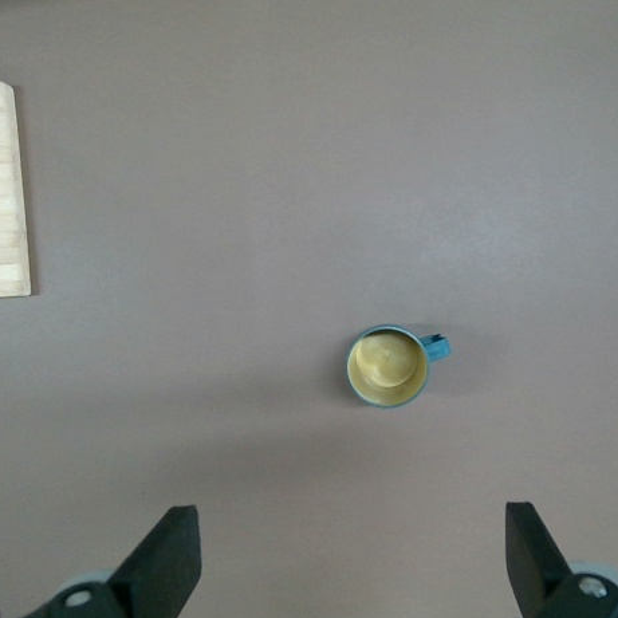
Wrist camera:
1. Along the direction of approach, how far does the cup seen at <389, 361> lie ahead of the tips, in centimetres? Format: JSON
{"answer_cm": 43}
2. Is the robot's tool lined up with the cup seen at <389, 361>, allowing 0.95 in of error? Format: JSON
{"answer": false}
